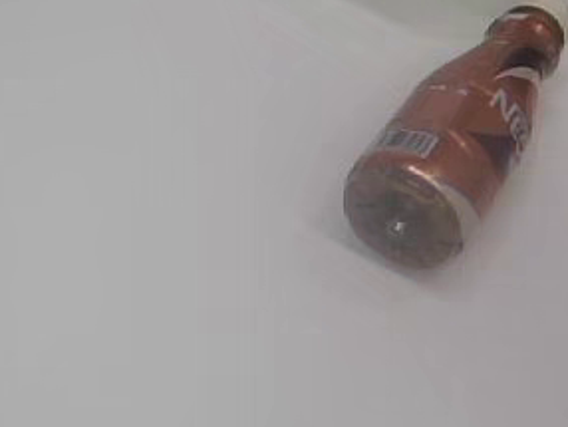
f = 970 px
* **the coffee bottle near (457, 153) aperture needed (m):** 0.05
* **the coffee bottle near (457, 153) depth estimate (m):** 0.39
